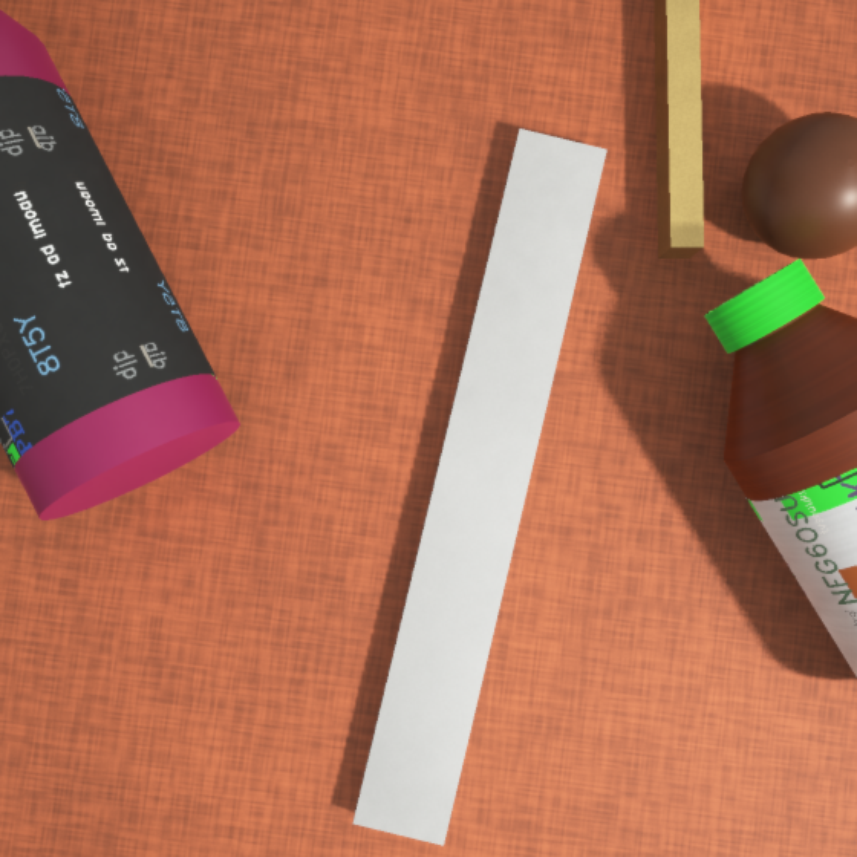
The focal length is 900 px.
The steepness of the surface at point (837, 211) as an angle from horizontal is 37°.
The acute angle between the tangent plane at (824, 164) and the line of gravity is 70°.
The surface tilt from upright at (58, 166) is 42°.
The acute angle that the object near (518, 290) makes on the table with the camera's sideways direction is 76°.
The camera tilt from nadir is 3°.
